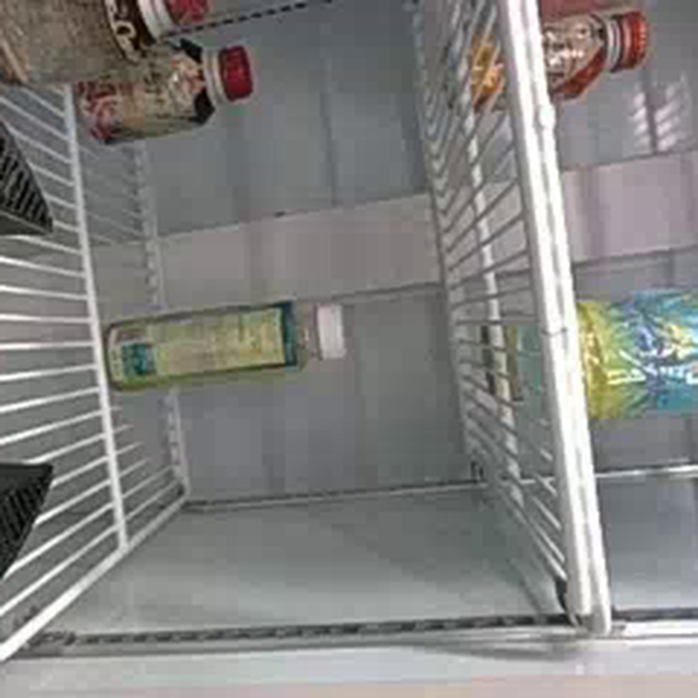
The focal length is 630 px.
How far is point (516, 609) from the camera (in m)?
0.325
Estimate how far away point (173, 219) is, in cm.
65.1
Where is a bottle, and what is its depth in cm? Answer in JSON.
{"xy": [257, 341], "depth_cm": 44.5}
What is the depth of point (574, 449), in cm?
26.4
